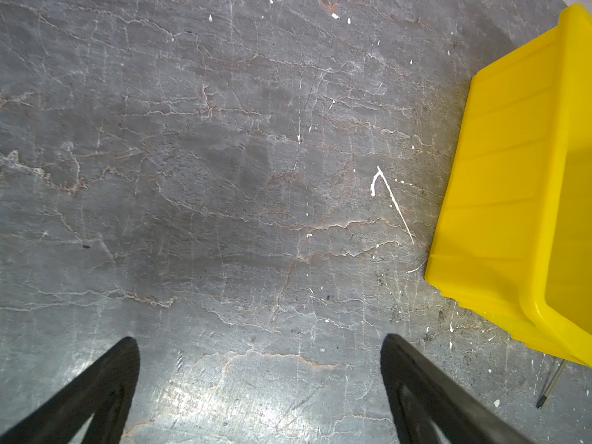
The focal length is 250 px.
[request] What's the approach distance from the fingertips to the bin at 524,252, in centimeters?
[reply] Roughly 6.5 centimeters.
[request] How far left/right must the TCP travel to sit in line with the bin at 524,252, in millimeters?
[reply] Right: 166 millimeters.
